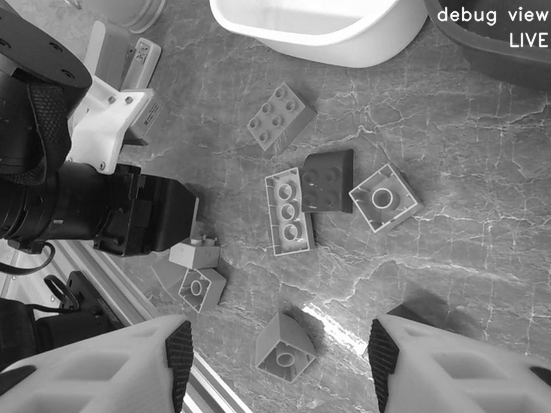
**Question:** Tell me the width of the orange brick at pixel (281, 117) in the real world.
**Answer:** 4.8 cm

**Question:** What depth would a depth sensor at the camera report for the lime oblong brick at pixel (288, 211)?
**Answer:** 26.4 cm

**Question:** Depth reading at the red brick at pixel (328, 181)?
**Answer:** 23.1 cm

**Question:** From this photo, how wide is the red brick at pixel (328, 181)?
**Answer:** 3.5 cm

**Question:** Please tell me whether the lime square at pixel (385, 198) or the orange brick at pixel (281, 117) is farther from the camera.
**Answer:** The orange brick

